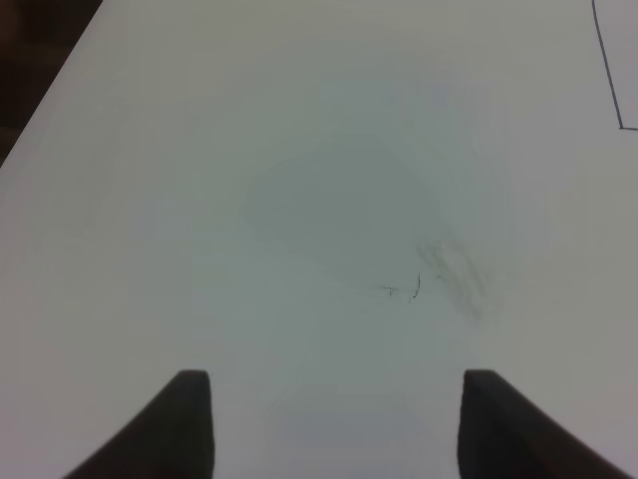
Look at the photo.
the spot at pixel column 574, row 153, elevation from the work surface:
0.0 centimetres
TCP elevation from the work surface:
22.5 centimetres
